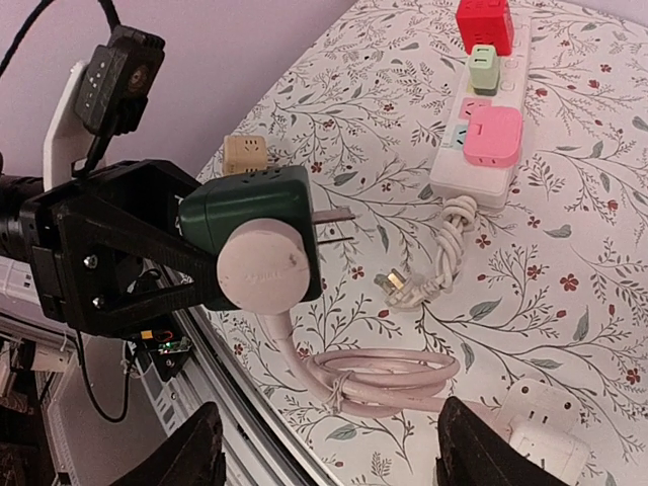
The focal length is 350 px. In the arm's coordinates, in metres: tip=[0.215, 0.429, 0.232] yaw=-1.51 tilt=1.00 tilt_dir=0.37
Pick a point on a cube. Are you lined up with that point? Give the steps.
Cube: at (484, 20)
Where the gripper would land, going straight down: (437, 409)
Error right in the image ≈ 0.148 m
Error up in the image ≈ 0.366 m
Image right, in the arm's axes = (cos(yaw), sin(yaw)) = (cos(-1.51), sin(-1.51)) = (0.061, -0.998)
Image up, in the arm's axes = (-sin(yaw), cos(yaw)) = (0.998, 0.061)
Move = error right * image right + error up * image up = 0.148 * (0.061, -0.998) + 0.366 * (0.998, 0.061) = (0.374, -0.125) m
New position = tip + move = (0.215, 0.429) + (0.374, -0.125) = (0.589, 0.304) m
Distance to move = sqrt(0.374^2 + (-0.125)^2) = 0.394 m
Lined up (within 0.02 m)? 0.394 >= 0.02, so no
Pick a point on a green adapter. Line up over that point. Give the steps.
Green adapter: at (228, 201)
Where the gripper would land, going straight down: (437, 409)
Error right in the image ≈ -0.038 m
Error up in the image ≈ 0.082 m
Image right, in the arm's axes = (cos(yaw), sin(yaw)) = (cos(-1.51), sin(-1.51)) = (0.061, -0.998)
Image up, in the arm's axes = (-sin(yaw), cos(yaw)) = (0.998, 0.061)
Move = error right * image right + error up * image up = -0.038 * (0.061, -0.998) + 0.082 * (0.998, 0.061) = (0.080, 0.043) m
New position = tip + move = (0.215, 0.429) + (0.080, 0.043) = (0.295, 0.472) m
Distance to move = sqrt(0.080^2 + 0.043^2) = 0.091 m
Lined up already (within 0.02 m)? 0.091 >= 0.02, so no
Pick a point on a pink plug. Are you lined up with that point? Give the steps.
Pink plug: at (493, 137)
Where the gripper would land, going straight down: (437, 409)
Error right in the image ≈ 0.102 m
Error up in the image ≈ 0.225 m
Image right, in the arm's axes = (cos(yaw), sin(yaw)) = (cos(-1.51), sin(-1.51)) = (0.061, -0.998)
Image up, in the arm's axes = (-sin(yaw), cos(yaw)) = (0.998, 0.061)
Move = error right * image right + error up * image up = 0.102 * (0.061, -0.998) + 0.225 * (0.998, 0.061) = (0.231, -0.088) m
New position = tip + move = (0.215, 0.429) + (0.231, -0.088) = (0.446, 0.341) m
Distance to move = sqrt(0.231^2 + (-0.088)^2) = 0.247 m
Lined up (within 0.02 m)? 0.247 >= 0.02, so no
